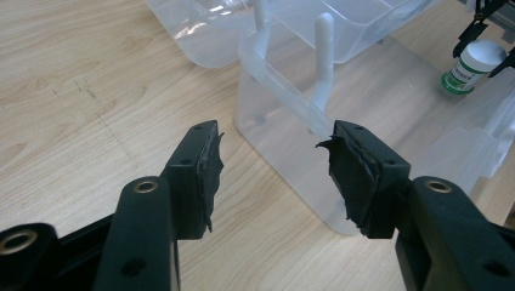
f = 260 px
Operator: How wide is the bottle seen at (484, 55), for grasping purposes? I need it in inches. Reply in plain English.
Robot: Side to side, the width of the bottle seen at (484, 55) is about 1.4 in.
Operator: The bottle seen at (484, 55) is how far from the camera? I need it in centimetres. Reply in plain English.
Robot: The depth of the bottle seen at (484, 55) is 30.4 cm.
